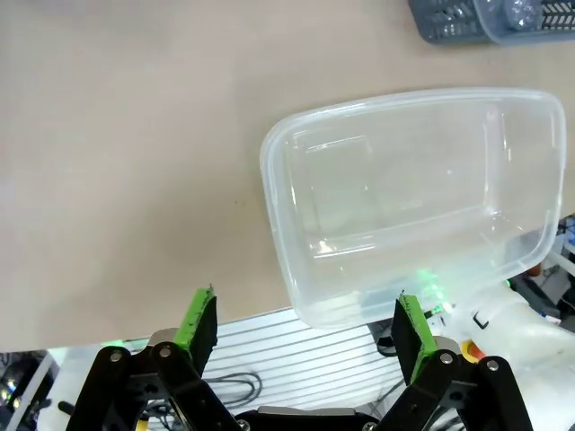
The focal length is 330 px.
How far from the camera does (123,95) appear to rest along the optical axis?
293 millimetres

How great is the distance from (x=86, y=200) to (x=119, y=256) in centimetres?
7.4

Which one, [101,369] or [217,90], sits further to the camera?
[217,90]

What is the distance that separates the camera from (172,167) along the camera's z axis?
1.081 feet

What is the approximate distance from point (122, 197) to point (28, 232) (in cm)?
13.5

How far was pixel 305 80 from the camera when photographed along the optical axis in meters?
0.307

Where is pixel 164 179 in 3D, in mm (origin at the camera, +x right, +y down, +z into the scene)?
(-123, -46, 331)

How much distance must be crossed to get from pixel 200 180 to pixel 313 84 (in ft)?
0.507

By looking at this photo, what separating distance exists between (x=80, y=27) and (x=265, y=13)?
0.654ft

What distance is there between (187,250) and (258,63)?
0.218 metres

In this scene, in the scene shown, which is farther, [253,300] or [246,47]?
[253,300]

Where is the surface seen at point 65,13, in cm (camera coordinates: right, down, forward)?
(-23.5, -22.9, 24.5)

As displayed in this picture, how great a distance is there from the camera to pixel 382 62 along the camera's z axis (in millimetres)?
301

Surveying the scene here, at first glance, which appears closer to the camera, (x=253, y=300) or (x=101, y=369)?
(x=101, y=369)

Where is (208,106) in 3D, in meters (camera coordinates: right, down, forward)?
(-0.074, -0.119, 0.316)

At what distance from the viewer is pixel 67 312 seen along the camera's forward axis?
1.139ft

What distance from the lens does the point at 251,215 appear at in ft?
1.196

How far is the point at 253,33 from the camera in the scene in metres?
0.283

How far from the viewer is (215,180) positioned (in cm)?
34.4

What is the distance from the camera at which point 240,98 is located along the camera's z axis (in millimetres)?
315

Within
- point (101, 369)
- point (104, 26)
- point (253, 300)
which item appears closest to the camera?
point (101, 369)

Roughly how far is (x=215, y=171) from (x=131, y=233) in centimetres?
11.8

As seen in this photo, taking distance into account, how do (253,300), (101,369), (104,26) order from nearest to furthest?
1. (101,369)
2. (104,26)
3. (253,300)
